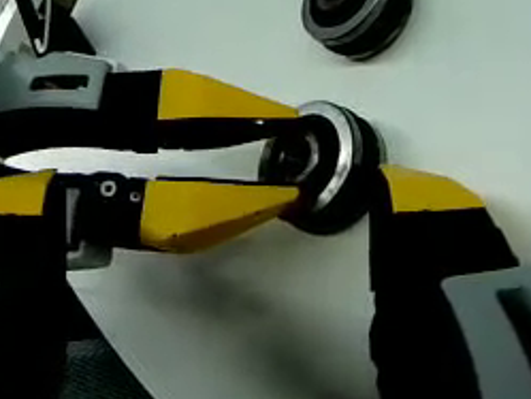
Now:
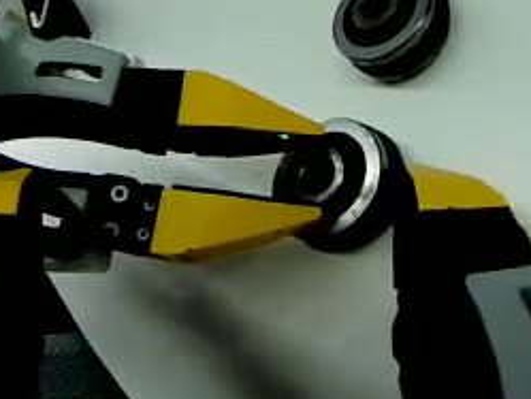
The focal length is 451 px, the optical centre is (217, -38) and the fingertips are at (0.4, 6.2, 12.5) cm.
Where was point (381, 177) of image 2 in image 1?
[354, 154]
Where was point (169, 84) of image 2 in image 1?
[149, 83]
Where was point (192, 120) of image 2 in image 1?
[171, 114]
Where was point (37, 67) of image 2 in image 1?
[31, 82]
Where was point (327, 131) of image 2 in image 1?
[302, 114]
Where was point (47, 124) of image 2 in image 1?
[46, 136]
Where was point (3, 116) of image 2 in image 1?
[4, 131]
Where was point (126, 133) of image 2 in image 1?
[114, 134]
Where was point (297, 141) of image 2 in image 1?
[275, 127]
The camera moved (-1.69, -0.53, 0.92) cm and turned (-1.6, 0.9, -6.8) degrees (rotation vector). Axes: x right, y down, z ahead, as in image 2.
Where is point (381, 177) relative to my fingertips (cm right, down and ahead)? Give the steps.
Match in image 1: (354, 154)
Lens distortion: too large to triangulate
Estimated depth ~ 11.2 cm
Right of the camera ~ 4.7 cm
Down from the camera ~ 6.1 cm
Offset = (right, down, depth) - fingertips = (4.7, 6.1, 11.2) - (0.4, 6.2, 12.5) = (4.3, -0.1, -1.3) cm
Between the fingers? maybe
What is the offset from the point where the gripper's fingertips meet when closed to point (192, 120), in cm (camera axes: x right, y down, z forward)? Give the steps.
Match in image 1: (171, 114)
Lens distortion: too large to triangulate
Estimated depth ~ 13.1 cm
Right of the camera ~ -0.7 cm
Down from the camera ~ 4.8 cm
Offset = (right, down, depth) - fingertips = (-0.7, 4.8, 13.1) - (0.4, 6.2, 12.5) = (-1.1, -1.4, 0.6) cm
Between the fingers? maybe
